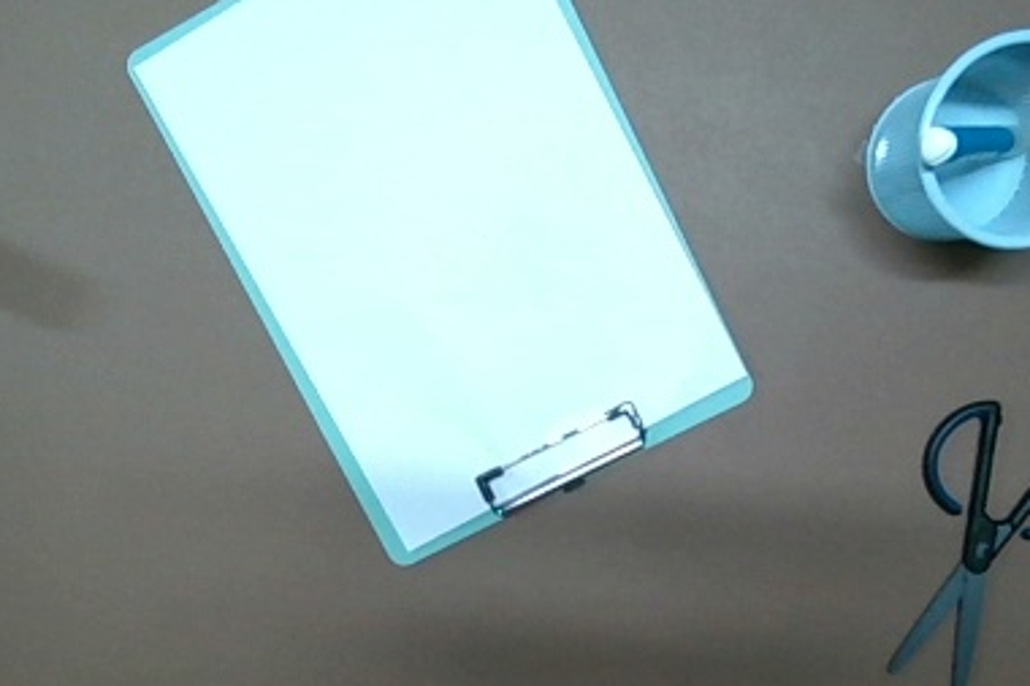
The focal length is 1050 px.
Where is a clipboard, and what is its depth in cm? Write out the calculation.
Position in the image: (391, 123)
Opposite edges: (256, 305), (627, 120)
Size in pixels = √((627 - 256)² + (305 - 120)²) = 415 px
Actual size ≈ 22.1 cm
Distance from the camera = focal length × actual size / size in pixels = 1050 × 22.1 / 415 = 55.9 cm
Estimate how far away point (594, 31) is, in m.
0.536
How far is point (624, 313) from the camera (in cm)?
55.9
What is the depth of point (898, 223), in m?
0.533
